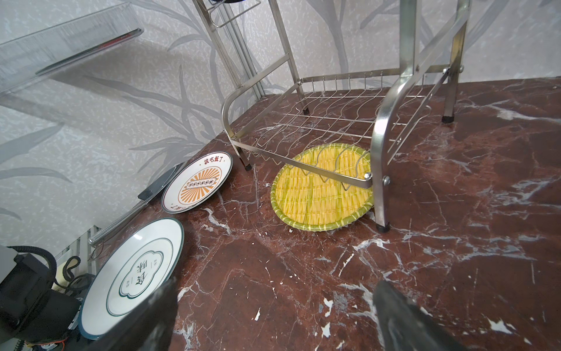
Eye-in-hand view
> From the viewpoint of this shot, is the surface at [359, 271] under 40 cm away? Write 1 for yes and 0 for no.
1
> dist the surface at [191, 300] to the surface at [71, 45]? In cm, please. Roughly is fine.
55 cm.
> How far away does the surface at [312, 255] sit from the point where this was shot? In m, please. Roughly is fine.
0.27 m.
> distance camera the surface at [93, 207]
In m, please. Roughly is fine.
0.59 m.
